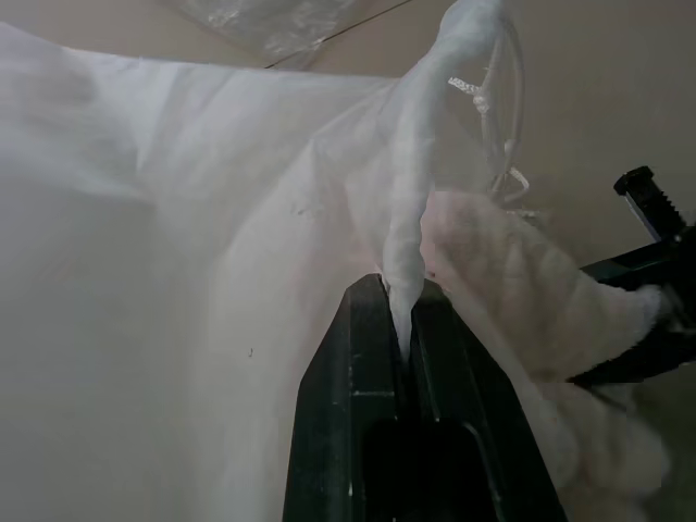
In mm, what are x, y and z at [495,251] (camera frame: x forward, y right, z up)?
(113, 39, 3)

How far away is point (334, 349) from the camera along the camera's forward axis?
67 mm

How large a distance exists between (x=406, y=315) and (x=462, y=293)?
3.9 centimetres

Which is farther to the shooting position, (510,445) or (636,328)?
(636,328)

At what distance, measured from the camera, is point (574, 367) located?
12.0 cm

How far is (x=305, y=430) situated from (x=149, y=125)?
0.17 meters

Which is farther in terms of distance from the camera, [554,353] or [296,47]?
[296,47]

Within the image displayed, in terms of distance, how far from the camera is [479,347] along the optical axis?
0.218ft

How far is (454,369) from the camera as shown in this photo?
0.06 metres

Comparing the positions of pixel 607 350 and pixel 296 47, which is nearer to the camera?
pixel 607 350

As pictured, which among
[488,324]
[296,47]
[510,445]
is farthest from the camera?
[296,47]

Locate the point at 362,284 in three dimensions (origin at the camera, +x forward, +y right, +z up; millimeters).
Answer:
(78, 3, -4)

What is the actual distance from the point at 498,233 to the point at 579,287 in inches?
1.05

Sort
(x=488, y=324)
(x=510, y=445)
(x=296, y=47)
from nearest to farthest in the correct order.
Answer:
(x=510, y=445) → (x=488, y=324) → (x=296, y=47)

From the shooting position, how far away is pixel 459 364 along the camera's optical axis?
64mm

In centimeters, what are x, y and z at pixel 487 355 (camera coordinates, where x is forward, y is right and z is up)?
(6.6, 2.1, -1.4)

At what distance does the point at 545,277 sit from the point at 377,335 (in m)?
0.07

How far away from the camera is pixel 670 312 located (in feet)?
0.41

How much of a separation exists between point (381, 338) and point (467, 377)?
14 millimetres

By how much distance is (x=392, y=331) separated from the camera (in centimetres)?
7.0

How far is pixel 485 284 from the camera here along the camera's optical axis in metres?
0.11

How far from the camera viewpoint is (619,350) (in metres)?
0.12

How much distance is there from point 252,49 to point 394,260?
7.65 inches
